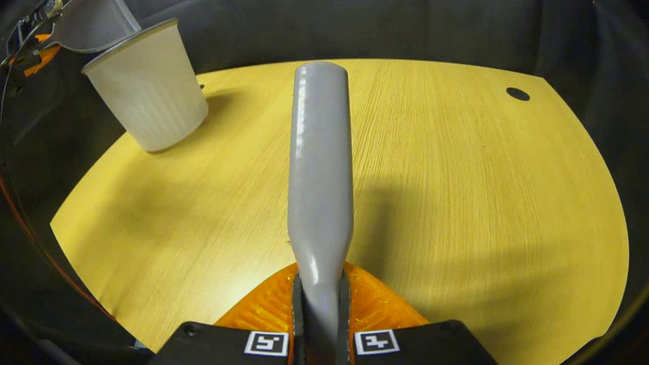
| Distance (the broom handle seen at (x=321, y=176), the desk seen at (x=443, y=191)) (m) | 0.147 |
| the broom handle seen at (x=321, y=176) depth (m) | 0.113 |
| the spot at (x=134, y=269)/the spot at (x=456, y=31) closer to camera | spot at (x=134, y=269) |
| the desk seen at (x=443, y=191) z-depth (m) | 0.209 |
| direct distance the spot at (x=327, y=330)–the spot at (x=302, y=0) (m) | 0.498 |
